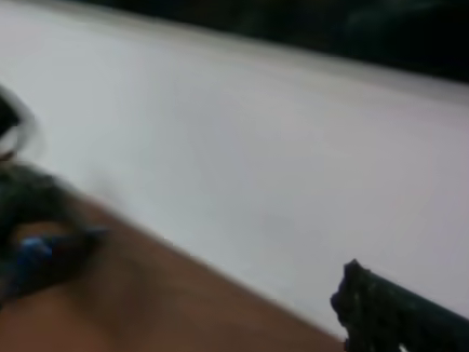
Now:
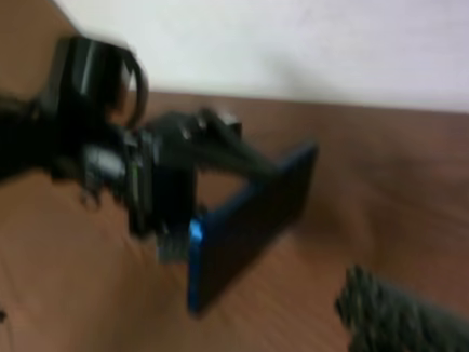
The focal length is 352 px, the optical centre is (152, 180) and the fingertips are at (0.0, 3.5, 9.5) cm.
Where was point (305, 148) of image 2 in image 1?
[103, 228]
